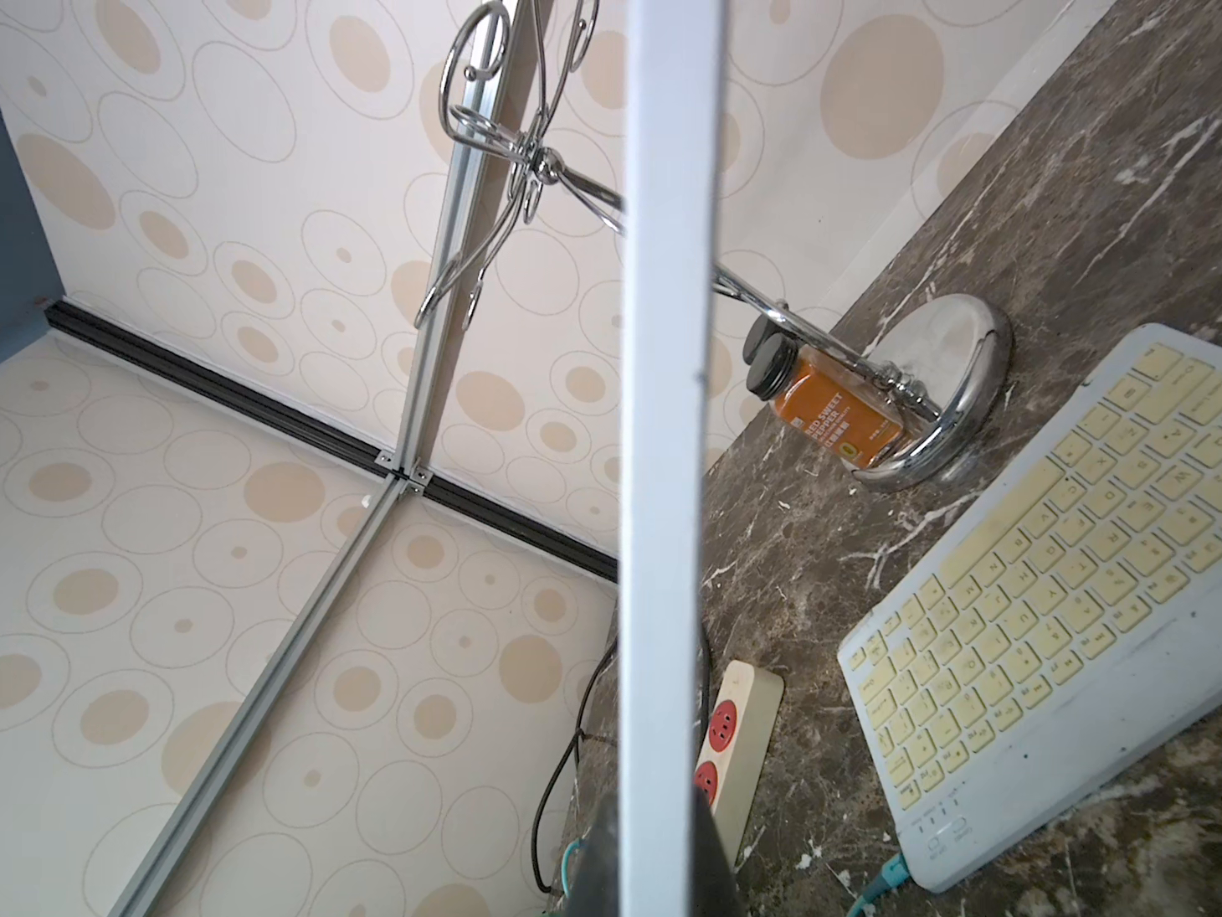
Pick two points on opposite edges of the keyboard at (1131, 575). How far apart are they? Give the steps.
Physical span ~ 14.9 cm
Endpoints: (1036, 435), (1218, 704)
Apparent span = sqrt((1218 - 1036)**2 + (704 - 435)**2) = 325 px
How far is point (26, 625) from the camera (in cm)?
64.3
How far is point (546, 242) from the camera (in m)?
0.660
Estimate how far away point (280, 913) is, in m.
0.627
